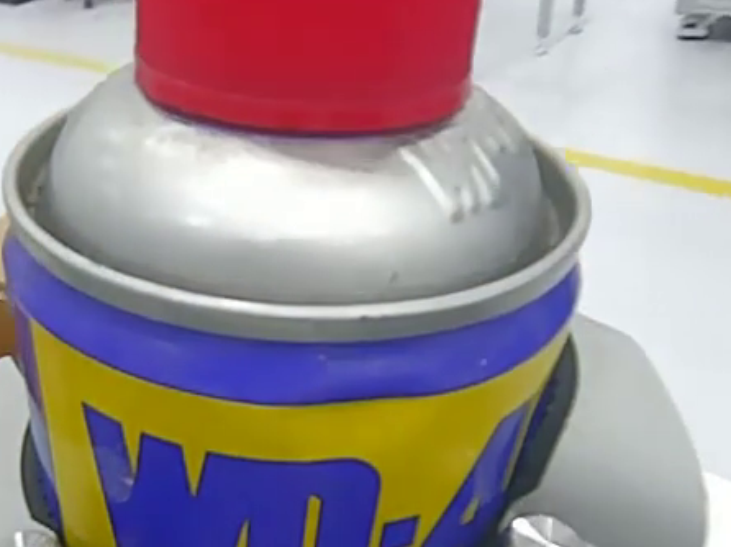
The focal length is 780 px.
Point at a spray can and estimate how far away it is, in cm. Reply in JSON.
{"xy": [295, 267], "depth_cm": 6.7}
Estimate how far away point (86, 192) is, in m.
0.074
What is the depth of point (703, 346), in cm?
165.7
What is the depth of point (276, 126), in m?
0.070
